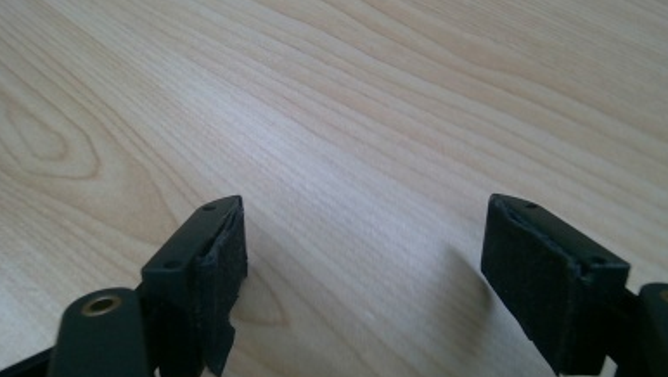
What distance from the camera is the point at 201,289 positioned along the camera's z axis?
67 millimetres

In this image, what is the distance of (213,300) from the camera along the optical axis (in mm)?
69

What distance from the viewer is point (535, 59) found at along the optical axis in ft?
0.510

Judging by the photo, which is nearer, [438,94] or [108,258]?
[108,258]

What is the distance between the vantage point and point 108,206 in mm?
116

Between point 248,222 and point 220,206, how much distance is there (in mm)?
30

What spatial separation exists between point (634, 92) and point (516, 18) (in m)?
0.057

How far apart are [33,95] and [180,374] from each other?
12.7 cm

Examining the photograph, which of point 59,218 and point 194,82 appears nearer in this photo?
point 59,218

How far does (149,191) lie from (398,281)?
0.083 meters

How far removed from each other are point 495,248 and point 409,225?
0.033 m

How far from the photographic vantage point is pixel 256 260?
0.362ft

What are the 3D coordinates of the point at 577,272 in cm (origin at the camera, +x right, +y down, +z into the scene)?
(4.2, 1.4, 6.4)

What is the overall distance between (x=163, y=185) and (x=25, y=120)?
0.195 feet

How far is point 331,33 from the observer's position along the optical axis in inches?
6.22

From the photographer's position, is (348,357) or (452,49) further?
(452,49)

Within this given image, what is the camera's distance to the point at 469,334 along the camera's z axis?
10.3cm

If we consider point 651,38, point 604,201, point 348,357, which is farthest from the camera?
point 651,38

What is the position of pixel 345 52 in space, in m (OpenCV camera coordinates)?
(0.005, -0.055, 0.152)

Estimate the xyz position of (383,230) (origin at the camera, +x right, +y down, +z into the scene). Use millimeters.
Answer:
(15, 13, 117)

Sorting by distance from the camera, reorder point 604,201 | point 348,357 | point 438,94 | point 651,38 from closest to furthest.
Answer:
point 348,357 → point 604,201 → point 438,94 → point 651,38

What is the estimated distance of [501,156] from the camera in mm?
131

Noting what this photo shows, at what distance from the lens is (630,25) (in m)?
0.170
